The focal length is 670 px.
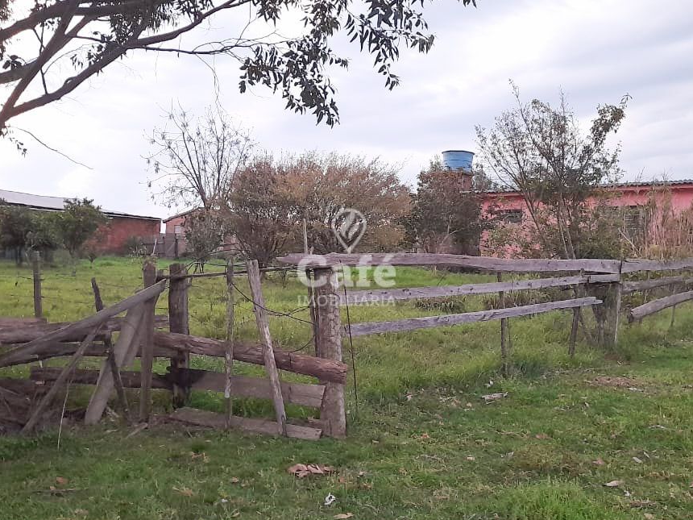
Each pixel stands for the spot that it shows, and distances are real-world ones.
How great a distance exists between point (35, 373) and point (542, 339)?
22.8ft

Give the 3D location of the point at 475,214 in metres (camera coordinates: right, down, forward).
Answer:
(4.64, -1.63, 24.01)

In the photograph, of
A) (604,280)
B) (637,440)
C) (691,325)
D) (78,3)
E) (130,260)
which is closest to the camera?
(637,440)

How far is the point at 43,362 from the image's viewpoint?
6825mm

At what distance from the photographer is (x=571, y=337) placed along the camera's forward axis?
926 cm

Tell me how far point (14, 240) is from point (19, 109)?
1917cm

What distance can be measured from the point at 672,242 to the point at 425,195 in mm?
9586

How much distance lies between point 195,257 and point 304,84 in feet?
42.2

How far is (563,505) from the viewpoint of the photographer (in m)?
4.16

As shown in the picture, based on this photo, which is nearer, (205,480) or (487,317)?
(205,480)

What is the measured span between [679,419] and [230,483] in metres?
4.30

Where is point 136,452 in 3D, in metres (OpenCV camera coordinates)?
(-1.67, 1.53, 5.30)

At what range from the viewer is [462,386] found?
7631 millimetres

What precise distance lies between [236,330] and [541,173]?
7823 millimetres

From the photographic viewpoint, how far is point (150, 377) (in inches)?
240

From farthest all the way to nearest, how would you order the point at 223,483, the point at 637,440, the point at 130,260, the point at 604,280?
the point at 130,260
the point at 604,280
the point at 637,440
the point at 223,483

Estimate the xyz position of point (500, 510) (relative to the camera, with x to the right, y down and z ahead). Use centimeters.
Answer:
(99, 161, 427)

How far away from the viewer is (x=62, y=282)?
18.1 m

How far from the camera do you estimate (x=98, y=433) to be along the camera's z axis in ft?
18.8

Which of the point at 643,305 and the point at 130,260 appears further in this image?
the point at 130,260

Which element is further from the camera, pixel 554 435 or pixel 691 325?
pixel 691 325

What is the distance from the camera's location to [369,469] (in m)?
5.08

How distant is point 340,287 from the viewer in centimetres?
645
